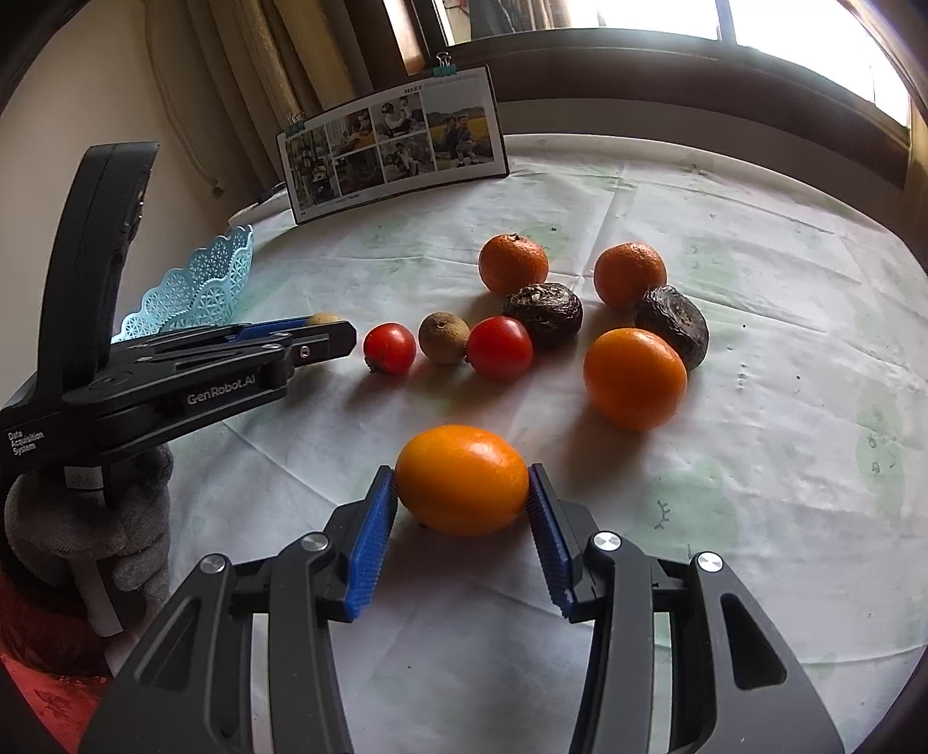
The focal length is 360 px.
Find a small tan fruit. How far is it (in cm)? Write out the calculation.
Position in the image: (442, 333)
Opposite edges: (437, 363), (447, 313)
Apparent span = √((447 − 437)² + (363 − 313)²) = 51 px
Physical span ≈ 2.5 cm
Distance from the camera = focal length × physical span ÷ apparent span = 360 × 2.5 ÷ 51 = 17.6 cm
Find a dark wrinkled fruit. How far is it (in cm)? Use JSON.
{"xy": [665, 312], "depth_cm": 12.8}
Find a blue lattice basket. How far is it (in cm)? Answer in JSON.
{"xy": [201, 289], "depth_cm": 20.7}
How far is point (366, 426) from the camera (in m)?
0.16
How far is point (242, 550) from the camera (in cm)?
13.2
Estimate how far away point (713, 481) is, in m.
0.11
